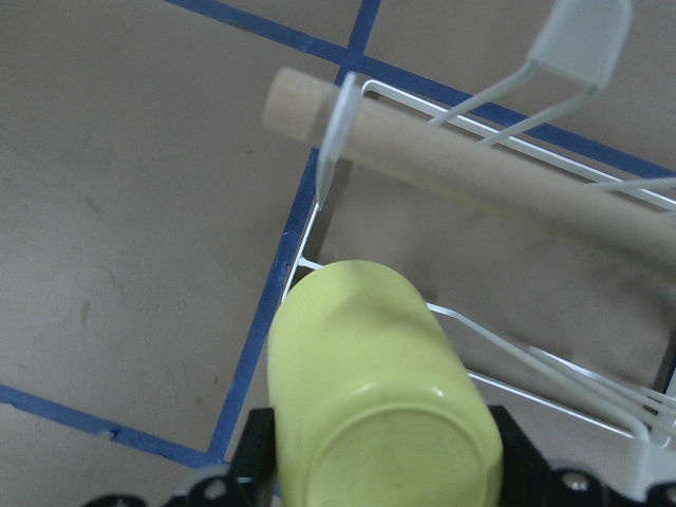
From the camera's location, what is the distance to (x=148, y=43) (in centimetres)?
27.0

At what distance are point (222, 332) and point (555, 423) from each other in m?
0.195

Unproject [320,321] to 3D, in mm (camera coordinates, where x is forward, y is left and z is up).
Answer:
(155, 6, -21)

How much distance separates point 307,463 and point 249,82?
0.215 meters

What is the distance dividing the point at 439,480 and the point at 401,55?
0.227 metres

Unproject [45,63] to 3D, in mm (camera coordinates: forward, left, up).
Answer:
(268, 161, 104)

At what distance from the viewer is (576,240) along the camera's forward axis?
0.102m

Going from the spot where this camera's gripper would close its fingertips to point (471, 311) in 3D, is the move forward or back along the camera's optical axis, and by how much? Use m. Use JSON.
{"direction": "forward", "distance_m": 0.116}

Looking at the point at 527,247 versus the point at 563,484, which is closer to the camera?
the point at 563,484

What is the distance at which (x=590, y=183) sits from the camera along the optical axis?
0.277 metres

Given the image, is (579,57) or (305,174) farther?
(305,174)

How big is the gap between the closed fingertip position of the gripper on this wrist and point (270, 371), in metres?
0.039

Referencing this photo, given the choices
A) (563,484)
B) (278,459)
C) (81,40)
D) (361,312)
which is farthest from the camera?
(81,40)

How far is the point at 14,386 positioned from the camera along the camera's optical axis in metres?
0.269

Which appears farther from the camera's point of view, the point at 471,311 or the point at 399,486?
the point at 471,311

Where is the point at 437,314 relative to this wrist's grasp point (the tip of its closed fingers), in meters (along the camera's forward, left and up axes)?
(0.116, -0.043, 0.024)

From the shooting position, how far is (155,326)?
27.1 centimetres

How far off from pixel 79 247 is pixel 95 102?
3.15 inches

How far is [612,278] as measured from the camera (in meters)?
0.279

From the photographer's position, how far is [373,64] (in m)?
0.274

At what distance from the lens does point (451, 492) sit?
0.121m

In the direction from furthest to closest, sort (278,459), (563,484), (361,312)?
(361,312) → (278,459) → (563,484)

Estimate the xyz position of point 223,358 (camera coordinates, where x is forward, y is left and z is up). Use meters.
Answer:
(0.273, 0.065, -0.058)

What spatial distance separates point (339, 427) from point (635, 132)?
0.260 m

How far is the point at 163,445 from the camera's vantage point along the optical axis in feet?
0.892

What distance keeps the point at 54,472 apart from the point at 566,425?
11.34 inches

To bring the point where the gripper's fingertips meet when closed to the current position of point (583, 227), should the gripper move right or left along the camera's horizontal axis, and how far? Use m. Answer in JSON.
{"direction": "right", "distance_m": 0.037}
